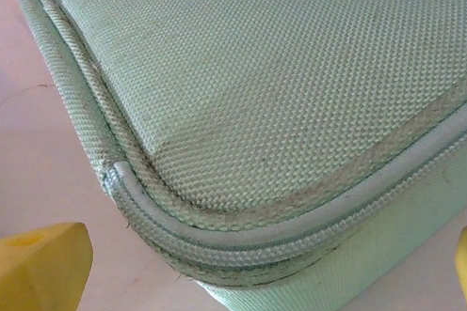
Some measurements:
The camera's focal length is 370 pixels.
### Say how far the tool tip is from the mint-green fabric medicine bag at 289,45. Use a full sentence.
The distance from the fingertips to the mint-green fabric medicine bag at 289,45 is 0.055 m.

